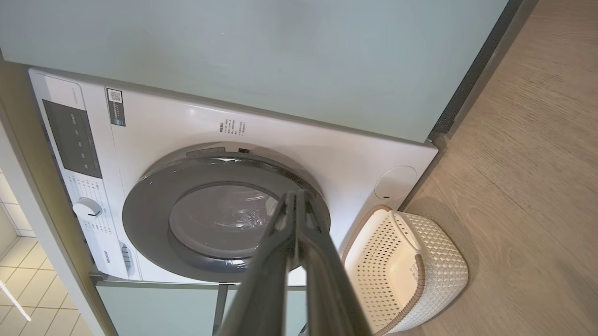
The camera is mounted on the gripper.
<question>Using depth, how far is point 210,215 from the control panel at 73,139 in cm? Answer in a sentence.</question>
<answer>It comes to 30.5 cm.</answer>
<question>Can you tell how far point 56,183 is from the camera in cm? Tell me briefly.</question>
<answer>Somewhere near 48.8 cm.</answer>
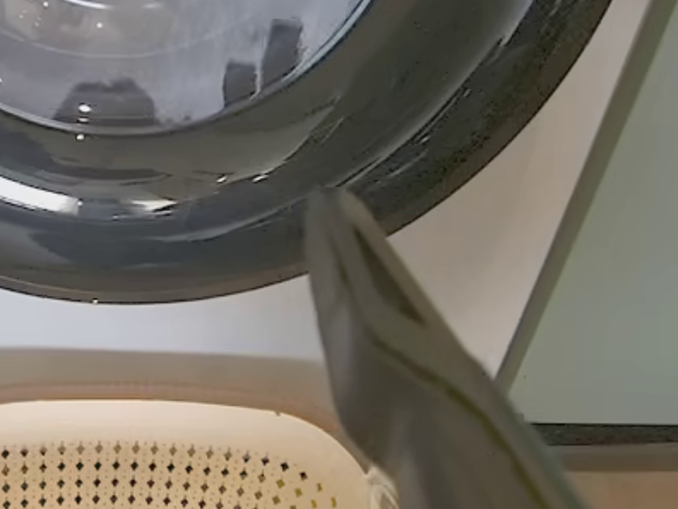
<question>Using depth, how far is point 118,336 from point 41,124 in cm? Answer in a sentence.</question>
<answer>It comes to 17.3 cm.</answer>
<question>Can you tell how far point 118,336 is from the camera in cm? Tell me briefly.</question>
<answer>Somewhere near 55.9 cm.</answer>
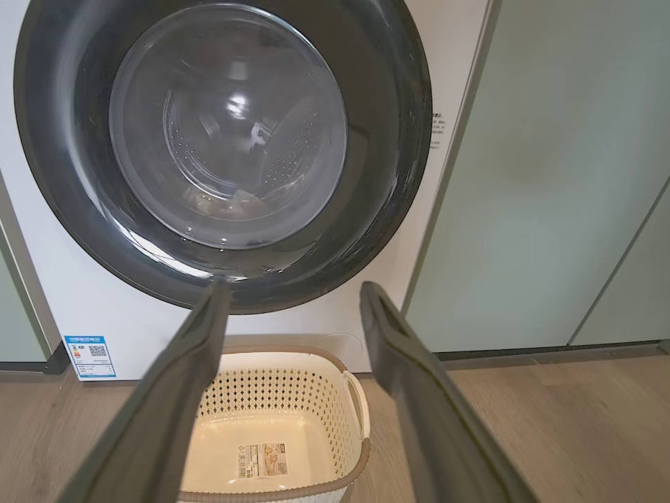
<question>Using depth, how far is the clothes at 220,203 from point 207,420 in cm? Answer in a sentence.</question>
<answer>It comes to 37.4 cm.</answer>
<question>Can you tell how far point 98,211 is from the camera in cm? Tell me briefly.</question>
<answer>Somewhere near 41.2 cm.</answer>
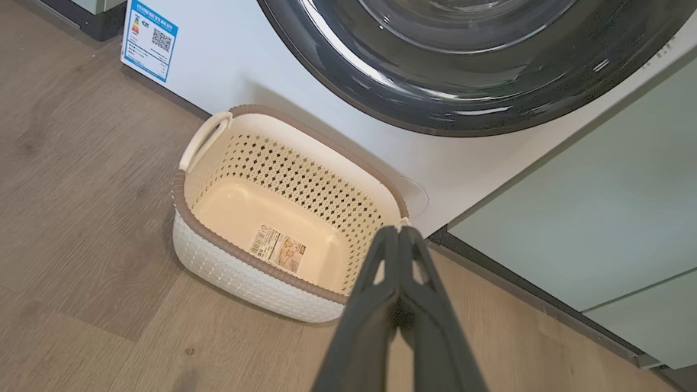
<question>Using depth, how far is the basket at 242,285 from point 72,194 in cm? Answer in a sentence.</question>
<answer>It comes to 23.4 cm.</answer>
<question>Can you tell how far point 402,103 is from the camera in cm? Tell me briefly.</question>
<answer>Somewhere near 45.7 cm.</answer>
